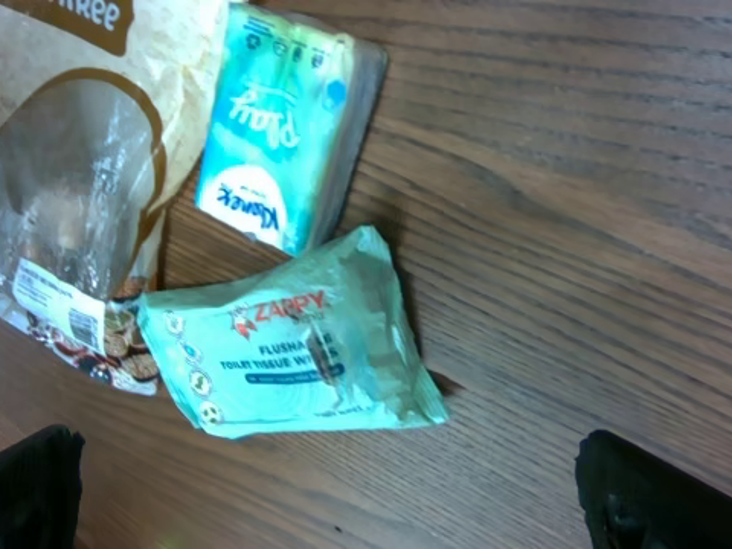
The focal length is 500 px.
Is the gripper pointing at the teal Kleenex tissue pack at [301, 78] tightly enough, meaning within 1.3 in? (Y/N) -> N
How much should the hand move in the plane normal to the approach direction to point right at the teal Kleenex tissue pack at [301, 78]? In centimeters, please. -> 1.3 cm left, 6.2 cm up
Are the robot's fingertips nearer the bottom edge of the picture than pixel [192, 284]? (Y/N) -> Y
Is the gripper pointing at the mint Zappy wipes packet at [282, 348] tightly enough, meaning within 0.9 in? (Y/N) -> N
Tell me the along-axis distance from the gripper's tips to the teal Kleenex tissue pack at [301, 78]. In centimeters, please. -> approximately 9.6 cm
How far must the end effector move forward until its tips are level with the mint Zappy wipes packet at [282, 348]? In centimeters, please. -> approximately 8.7 cm
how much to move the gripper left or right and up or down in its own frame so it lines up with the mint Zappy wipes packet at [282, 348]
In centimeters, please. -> 2.3 cm left, 3.3 cm down
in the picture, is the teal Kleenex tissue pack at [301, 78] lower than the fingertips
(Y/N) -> N
